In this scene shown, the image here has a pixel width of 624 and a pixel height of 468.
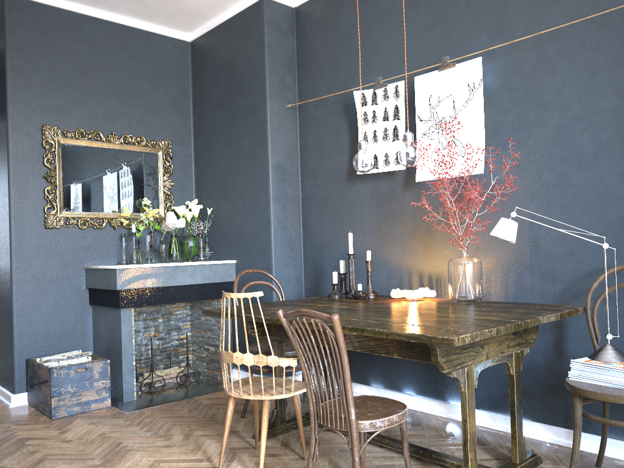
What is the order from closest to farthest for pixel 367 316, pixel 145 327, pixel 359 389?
pixel 367 316 → pixel 359 389 → pixel 145 327

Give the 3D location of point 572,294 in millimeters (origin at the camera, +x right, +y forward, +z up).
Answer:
(1312, 2722, -262)

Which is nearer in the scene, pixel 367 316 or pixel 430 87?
pixel 367 316

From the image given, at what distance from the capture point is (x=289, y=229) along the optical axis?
4.16m

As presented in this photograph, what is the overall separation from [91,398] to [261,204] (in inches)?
70.9

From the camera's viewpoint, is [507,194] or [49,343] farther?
[49,343]

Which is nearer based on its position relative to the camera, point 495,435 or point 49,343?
point 495,435

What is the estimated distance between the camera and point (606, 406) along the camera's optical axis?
2.39 m

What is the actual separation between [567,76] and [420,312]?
4.66 ft

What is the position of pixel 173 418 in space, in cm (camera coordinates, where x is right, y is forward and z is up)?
(-87, 340, -111)

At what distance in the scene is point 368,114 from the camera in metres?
3.58

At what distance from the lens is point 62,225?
161 inches

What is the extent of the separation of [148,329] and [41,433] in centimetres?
137

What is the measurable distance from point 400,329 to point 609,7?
189 centimetres

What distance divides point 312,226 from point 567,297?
76.9 inches

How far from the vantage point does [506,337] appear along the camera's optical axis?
2368mm

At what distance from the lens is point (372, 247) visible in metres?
3.70

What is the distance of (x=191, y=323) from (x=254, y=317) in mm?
2289

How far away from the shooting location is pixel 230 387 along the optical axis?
2628 mm

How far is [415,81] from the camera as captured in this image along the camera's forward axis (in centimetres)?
330

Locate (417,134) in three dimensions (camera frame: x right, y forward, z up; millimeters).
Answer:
(642, 3298, 661)

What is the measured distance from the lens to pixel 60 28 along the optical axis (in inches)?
162

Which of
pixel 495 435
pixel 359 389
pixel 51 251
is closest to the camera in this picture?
pixel 495 435
